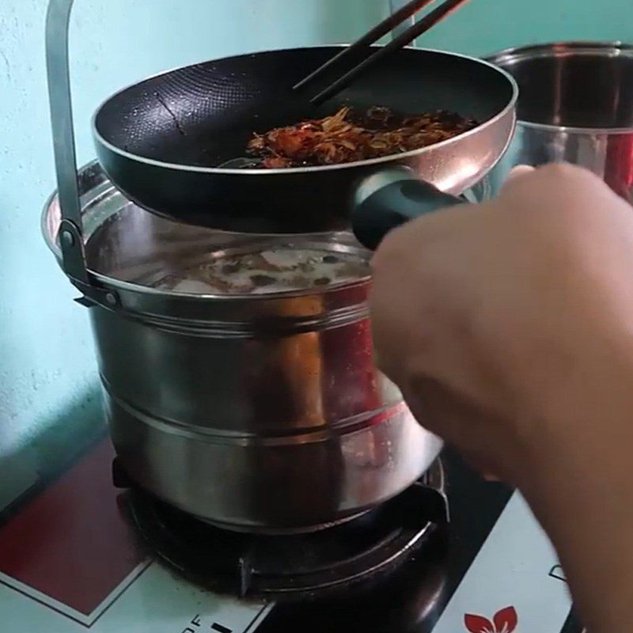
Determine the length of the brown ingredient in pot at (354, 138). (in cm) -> About 14.5cm.
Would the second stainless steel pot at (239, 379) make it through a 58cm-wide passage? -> Yes.
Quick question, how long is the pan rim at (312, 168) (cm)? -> Roughly 23.1cm.
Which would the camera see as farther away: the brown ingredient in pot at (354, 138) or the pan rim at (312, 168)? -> I'd go with the brown ingredient in pot.
